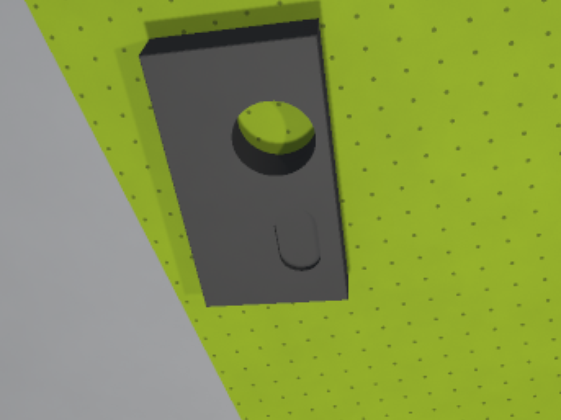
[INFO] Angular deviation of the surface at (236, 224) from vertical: 90°
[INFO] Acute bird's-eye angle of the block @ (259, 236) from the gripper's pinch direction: 82°
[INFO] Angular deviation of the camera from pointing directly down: 34°
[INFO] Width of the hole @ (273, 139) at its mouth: 42 millimeters
